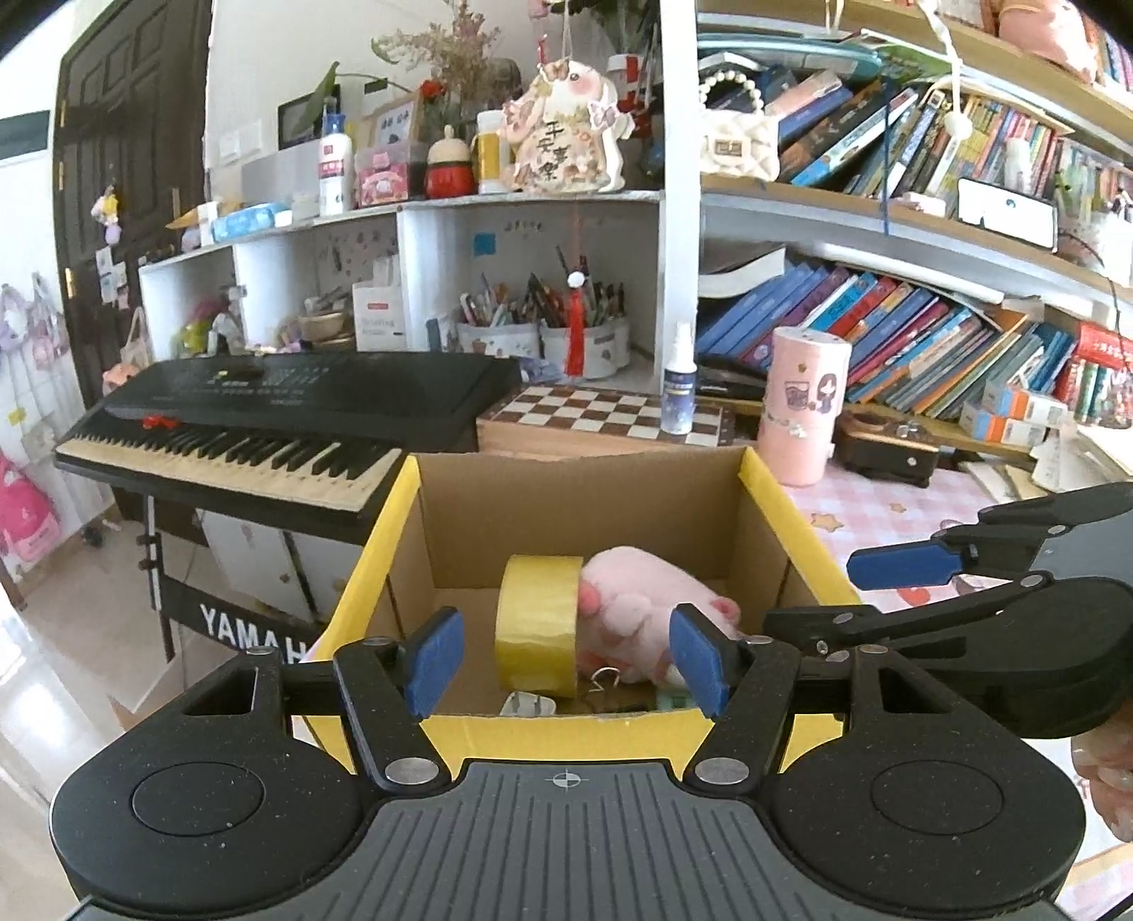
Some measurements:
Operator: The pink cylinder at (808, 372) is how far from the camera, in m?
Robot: 0.487 metres
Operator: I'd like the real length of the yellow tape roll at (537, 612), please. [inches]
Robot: 3.0 inches
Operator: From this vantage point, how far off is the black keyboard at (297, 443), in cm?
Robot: 61.3 centimetres
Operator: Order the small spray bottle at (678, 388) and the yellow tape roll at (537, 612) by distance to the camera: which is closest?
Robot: the yellow tape roll
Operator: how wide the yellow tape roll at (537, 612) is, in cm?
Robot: 4.2 centimetres
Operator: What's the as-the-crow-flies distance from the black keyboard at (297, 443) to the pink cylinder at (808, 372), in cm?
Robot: 60.7 centimetres
